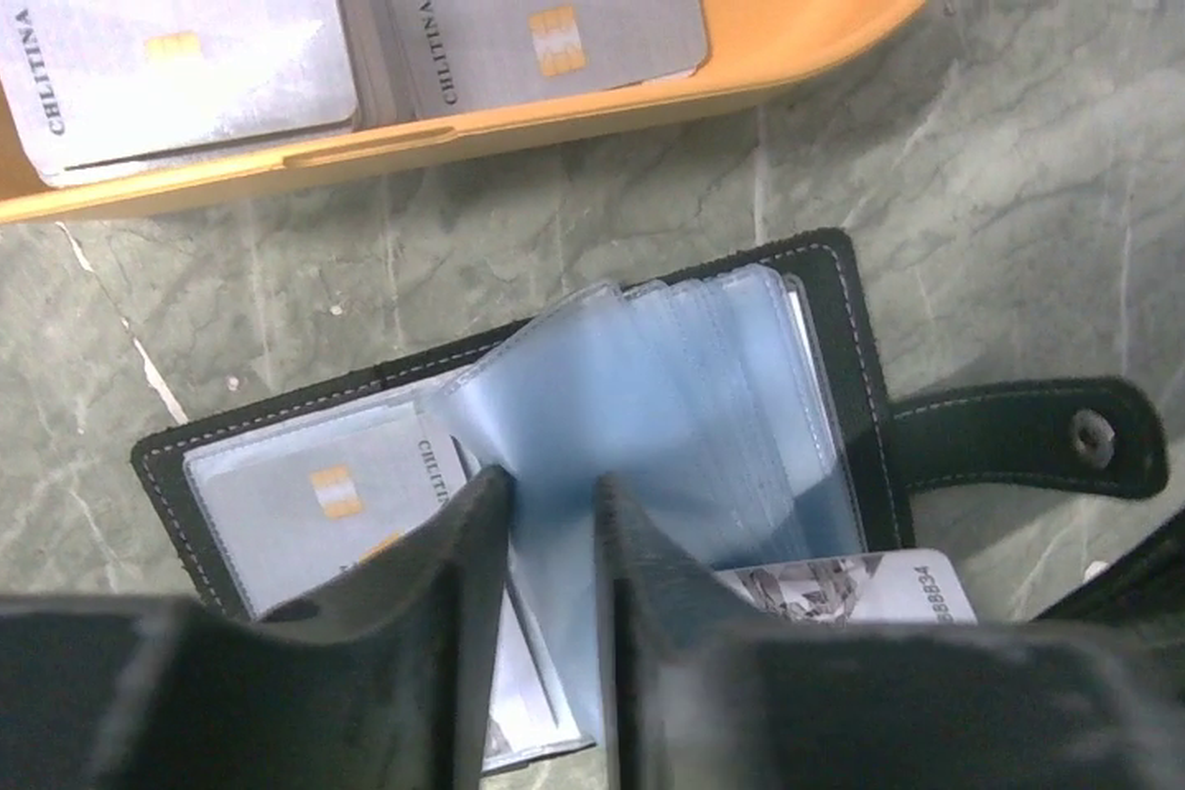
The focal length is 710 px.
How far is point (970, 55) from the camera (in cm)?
13.6
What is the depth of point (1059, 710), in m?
0.031
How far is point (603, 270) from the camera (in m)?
0.147
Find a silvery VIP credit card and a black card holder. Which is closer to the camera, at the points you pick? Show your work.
Silvery VIP credit card: pixel (139, 78), depth ≈ 10.9 cm
Black card holder: pixel (1040, 418), depth ≈ 13.7 cm
Depths: 10.9 < 13.7
Closer: silvery VIP credit card
